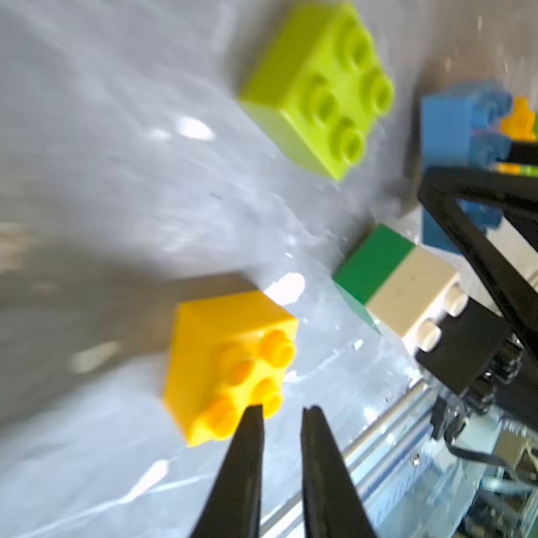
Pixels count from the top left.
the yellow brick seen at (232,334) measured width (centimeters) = 3.4
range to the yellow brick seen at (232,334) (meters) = 0.099
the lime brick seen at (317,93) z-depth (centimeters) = 8.8
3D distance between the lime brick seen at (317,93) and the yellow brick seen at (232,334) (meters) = 0.062
